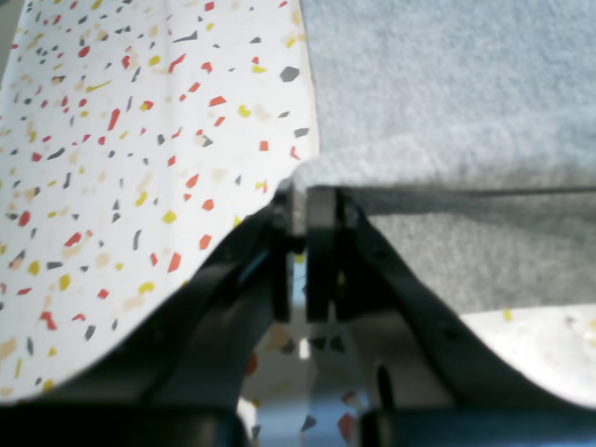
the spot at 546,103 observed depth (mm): 167
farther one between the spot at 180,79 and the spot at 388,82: spot at 180,79
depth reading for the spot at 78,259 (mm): 254
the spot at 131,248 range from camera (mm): 240
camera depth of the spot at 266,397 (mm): 176
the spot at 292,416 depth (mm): 168
